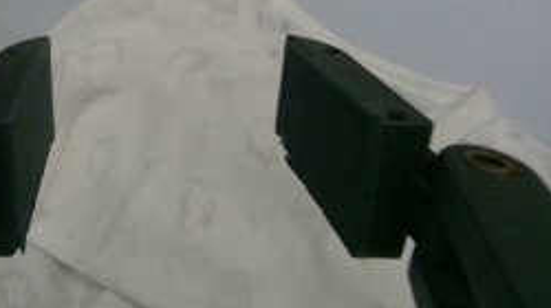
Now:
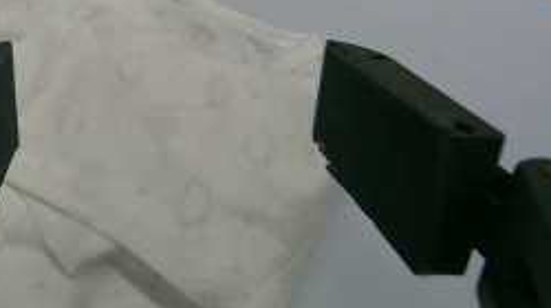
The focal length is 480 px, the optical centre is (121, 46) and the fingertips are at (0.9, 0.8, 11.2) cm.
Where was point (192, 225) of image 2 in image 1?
out of view
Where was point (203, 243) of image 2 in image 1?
out of view
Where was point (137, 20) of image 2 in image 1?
[256, 69]
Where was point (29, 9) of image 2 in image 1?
[123, 54]
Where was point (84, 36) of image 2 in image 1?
[197, 91]
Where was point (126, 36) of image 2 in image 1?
[247, 91]
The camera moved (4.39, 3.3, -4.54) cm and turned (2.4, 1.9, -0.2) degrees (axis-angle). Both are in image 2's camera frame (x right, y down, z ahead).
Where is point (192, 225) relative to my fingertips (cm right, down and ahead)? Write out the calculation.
Same point in image 1: out of view, so can't triangulate
Depth by eye ≈ 18.9 cm
Right of the camera = (x - centre x) · depth / focal length = (192 - 121) · 18.9 / 480 = 2.8 cm
Down from the camera = (y - centre y) · depth / focal length = (225 - 46) · 18.9 / 480 = 7.0 cm
From the fingertips = (right, down, depth) - fingertips = (2.8, 7.0, 18.9) - (0.9, 0.8, 11.2) = (1.9, 6.2, 7.7) cm
Between the fingers? no
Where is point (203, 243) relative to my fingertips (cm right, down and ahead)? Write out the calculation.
Same point in image 1: out of view, so can't triangulate
Depth by eye ≈ 18.3 cm
Right of the camera = (x - centre x) · depth / focal length = (203 - 121) · 18.3 / 480 = 3.1 cm
Down from the camera = (y - centre y) · depth / focal length = (243 - 46) · 18.3 / 480 = 7.5 cm
From the fingertips = (right, down, depth) - fingertips = (3.1, 7.5, 18.3) - (0.9, 0.8, 11.2) = (2.2, 6.7, 7.1) cm
Between the fingers? no
